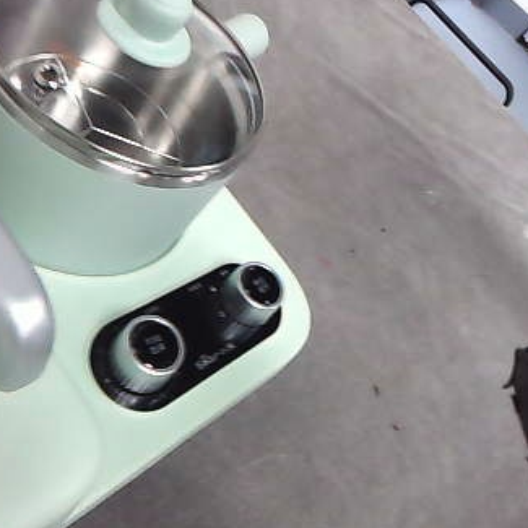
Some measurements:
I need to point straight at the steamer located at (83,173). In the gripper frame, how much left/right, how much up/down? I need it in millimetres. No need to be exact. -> 74 to the left; 33 down
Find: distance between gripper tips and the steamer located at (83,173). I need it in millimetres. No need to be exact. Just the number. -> 219
